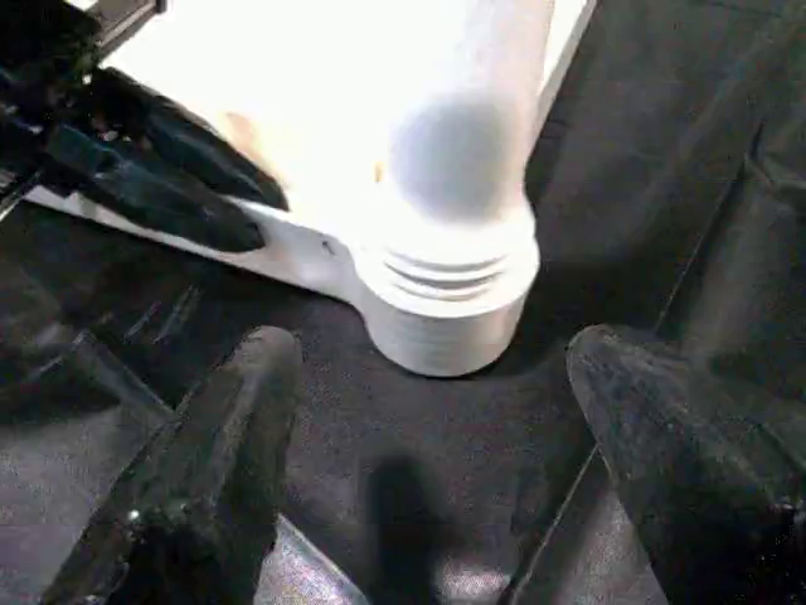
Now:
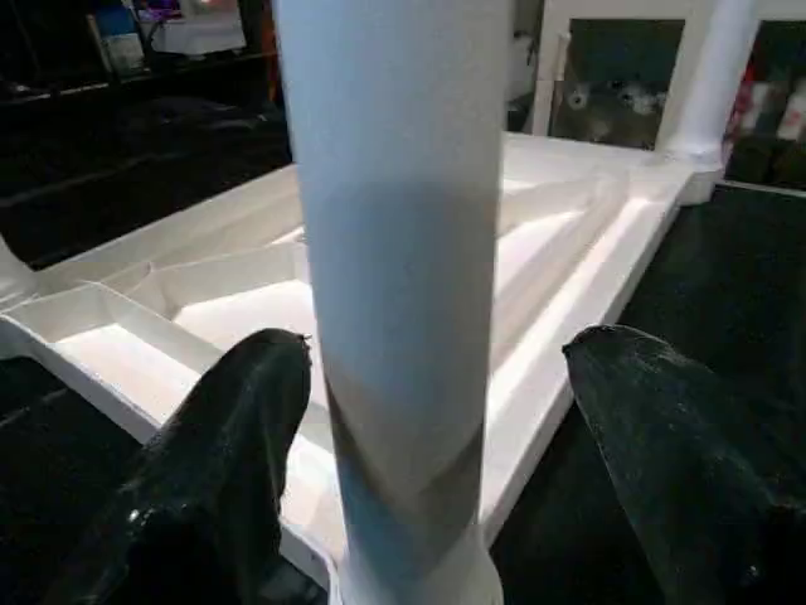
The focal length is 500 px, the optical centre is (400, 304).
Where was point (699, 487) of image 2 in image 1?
on the gripper
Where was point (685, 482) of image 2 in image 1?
on the gripper
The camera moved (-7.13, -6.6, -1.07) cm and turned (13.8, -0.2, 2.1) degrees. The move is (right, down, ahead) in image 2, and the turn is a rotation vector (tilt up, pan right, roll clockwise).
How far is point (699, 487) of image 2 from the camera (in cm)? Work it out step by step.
Match in image 1: it moves with the camera, so can't triangulate
Depth by eye: about 6.5 cm
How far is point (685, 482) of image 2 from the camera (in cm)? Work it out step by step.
Match in image 1: it moves with the camera, so can't triangulate
Depth by eye: about 6.7 cm
